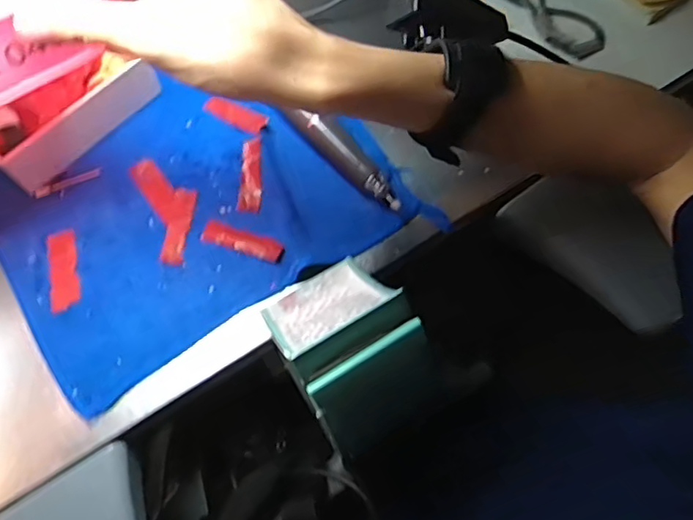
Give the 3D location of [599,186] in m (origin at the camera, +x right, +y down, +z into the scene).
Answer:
(0.168, -0.049, 0.371)

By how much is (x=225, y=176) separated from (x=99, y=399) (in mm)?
179

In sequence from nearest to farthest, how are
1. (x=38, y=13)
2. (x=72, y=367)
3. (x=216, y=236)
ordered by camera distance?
(x=38, y=13), (x=72, y=367), (x=216, y=236)

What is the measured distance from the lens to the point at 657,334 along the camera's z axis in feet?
1.26

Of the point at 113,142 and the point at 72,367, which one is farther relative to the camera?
the point at 113,142

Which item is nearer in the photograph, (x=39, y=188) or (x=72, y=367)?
(x=72, y=367)

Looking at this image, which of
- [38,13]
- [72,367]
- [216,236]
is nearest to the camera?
[38,13]

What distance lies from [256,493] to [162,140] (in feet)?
0.92

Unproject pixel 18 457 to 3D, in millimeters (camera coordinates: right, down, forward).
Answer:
(-421, 254, 720)

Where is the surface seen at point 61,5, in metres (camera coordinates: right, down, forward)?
(-0.132, -0.118, 0.259)

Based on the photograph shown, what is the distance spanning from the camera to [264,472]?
0.43m

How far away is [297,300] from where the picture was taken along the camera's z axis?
38.3cm

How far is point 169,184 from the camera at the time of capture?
42.1 cm

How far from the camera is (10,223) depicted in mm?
408

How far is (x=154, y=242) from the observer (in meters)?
0.40

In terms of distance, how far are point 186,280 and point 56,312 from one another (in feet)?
0.29

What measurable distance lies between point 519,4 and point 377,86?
287 mm

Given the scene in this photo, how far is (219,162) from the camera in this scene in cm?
42.9

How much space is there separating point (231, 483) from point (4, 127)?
1.067 ft

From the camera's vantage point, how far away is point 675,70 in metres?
0.55

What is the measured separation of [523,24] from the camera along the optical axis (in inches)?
19.01

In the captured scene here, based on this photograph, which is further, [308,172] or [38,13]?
[308,172]
